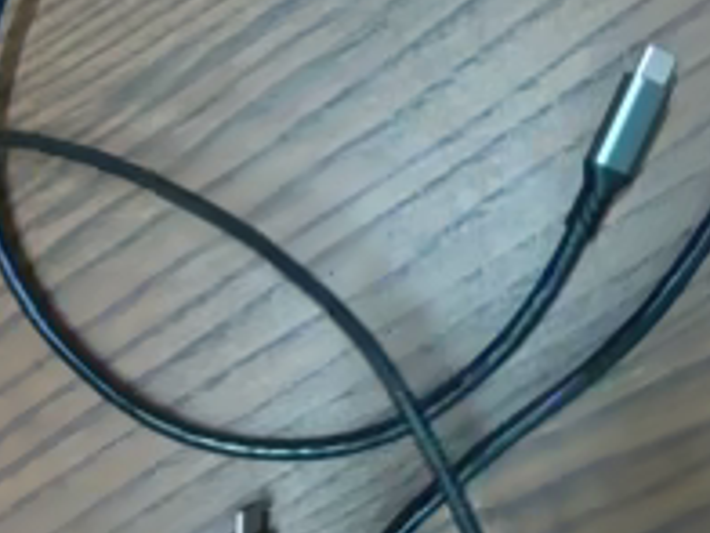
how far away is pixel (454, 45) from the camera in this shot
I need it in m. 0.271 m
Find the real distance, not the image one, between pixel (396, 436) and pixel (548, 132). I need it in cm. 7.7 cm
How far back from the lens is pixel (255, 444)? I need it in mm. 273 mm
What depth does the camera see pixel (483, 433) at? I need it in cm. 26.6 cm
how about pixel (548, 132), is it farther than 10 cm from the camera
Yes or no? yes
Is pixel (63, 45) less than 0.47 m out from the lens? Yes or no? yes
